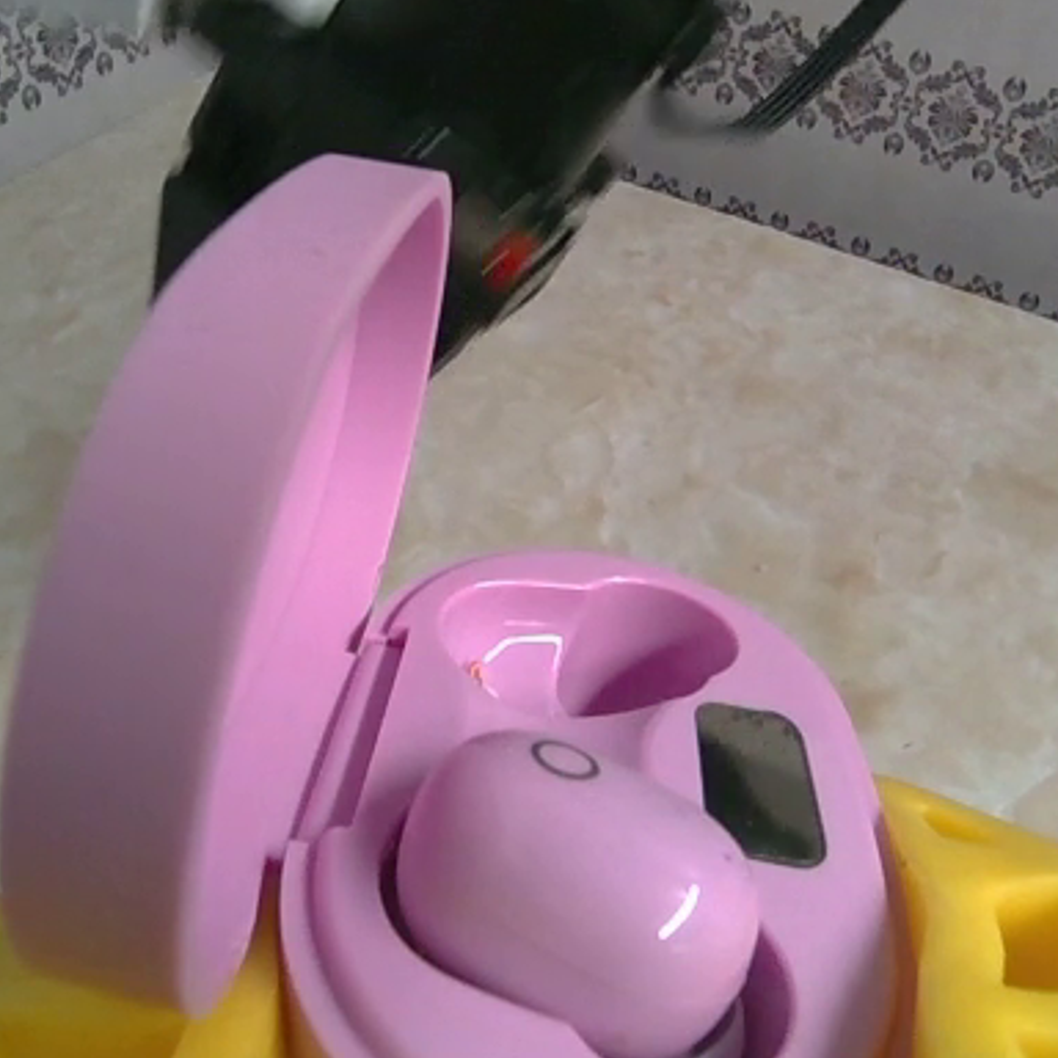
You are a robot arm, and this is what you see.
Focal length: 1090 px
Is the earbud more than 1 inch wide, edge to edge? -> no
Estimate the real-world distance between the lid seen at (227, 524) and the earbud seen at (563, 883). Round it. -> ~1 inch
